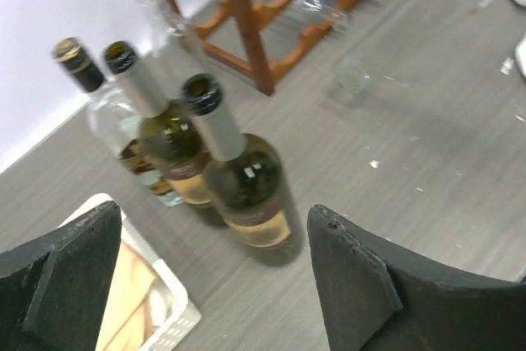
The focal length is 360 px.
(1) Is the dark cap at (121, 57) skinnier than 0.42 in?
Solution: no
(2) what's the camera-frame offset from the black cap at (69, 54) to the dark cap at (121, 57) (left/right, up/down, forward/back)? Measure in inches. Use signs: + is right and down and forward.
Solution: (2.4, 0.7, -2.0)
